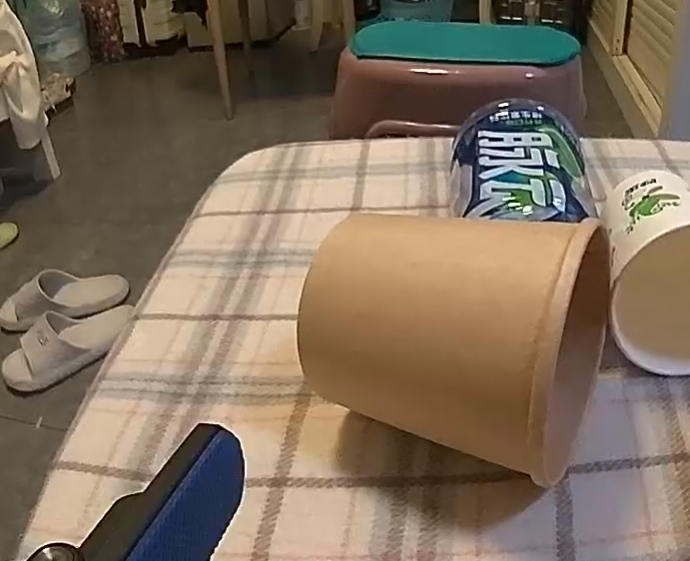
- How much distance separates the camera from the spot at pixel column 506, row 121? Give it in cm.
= 28.2
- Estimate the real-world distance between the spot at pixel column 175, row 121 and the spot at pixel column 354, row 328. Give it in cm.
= 187.9
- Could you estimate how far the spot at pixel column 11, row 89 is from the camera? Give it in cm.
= 138.5
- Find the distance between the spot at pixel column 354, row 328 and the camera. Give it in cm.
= 19.0
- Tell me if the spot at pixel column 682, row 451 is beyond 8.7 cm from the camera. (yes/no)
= Yes.
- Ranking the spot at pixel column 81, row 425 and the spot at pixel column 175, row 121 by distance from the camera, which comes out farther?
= spot at pixel column 175, row 121
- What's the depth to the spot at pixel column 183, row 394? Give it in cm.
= 25.4
